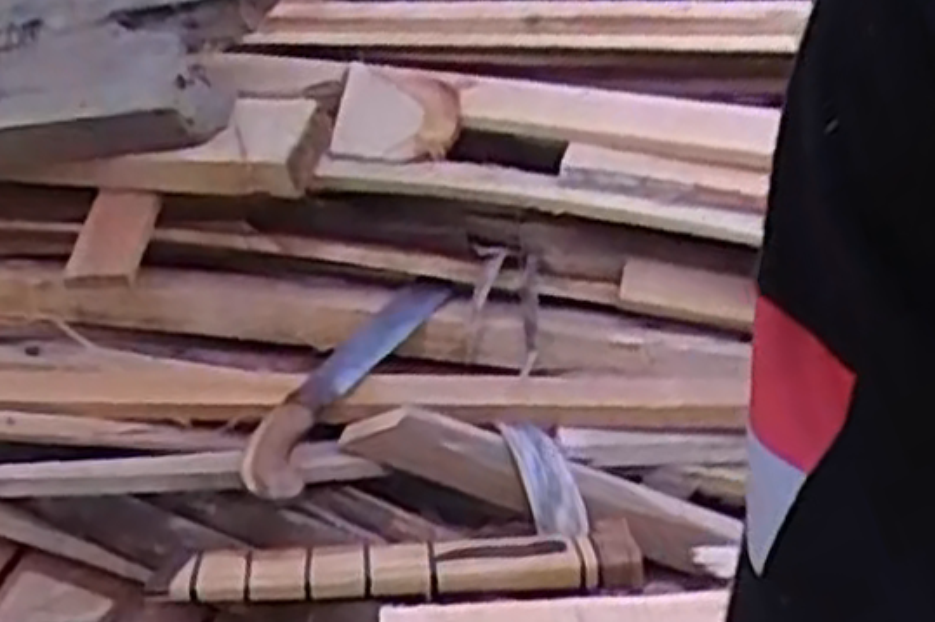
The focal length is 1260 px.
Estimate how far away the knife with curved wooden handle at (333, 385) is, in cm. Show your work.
Edges: (420, 283), (254, 495)
True size ≈ 22.7 cm
Size in pixels = √((420 - 254)² + (495 - 283)²) = 269 px
Depth = focal length · true size / size in pixels = 1260 · 22.7 / 269 = 106.3 cm
